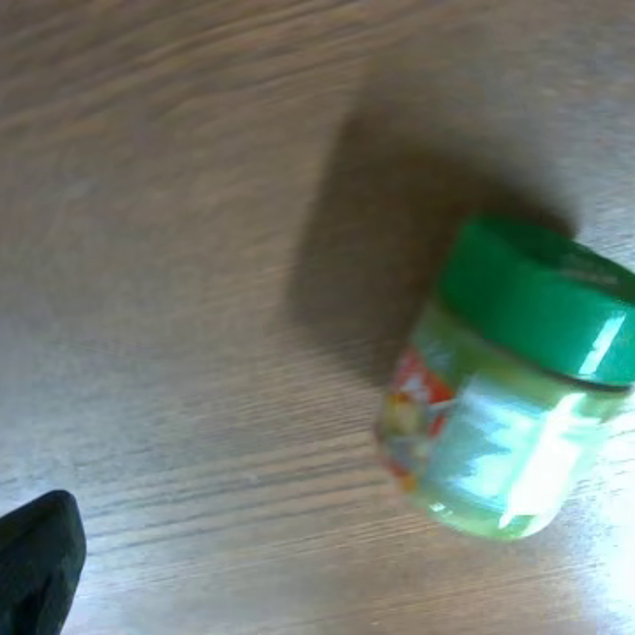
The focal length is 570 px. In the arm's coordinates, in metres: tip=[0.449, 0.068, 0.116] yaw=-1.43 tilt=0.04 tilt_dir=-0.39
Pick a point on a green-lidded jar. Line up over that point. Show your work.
Green-lidded jar: at (540, 328)
Spot straight below the gripper: (360, 284)
Gap right in the image ≈ 0.045 m
Gap up in the image ≈ 0.010 m (as if seen from straight overhead; perspective puts the point's pixel below the landing spot)
Image right, in the arm's axes = (cos(yaw), sin(yaw)) = (cos(-1.43), sin(-1.43)) = (0.140, -0.990)
Image up, in the arm's axes = (-sin(yaw), cos(yaw)) = (0.990, 0.140)
Move = gap right * image right + gap up * image up = 0.045 * (0.140, -0.990) + 0.010 * (0.990, 0.140) = (0.016, -0.043) m
Goal = tip + move = (0.449, 0.068) + (0.016, -0.043) = (0.465, 0.025) m
Length of the move = sqrt(0.016^2 + (-0.043)^2) = 0.046 m
Already lined up (within 0.02 m)? 0.046 >= 0.02, so no
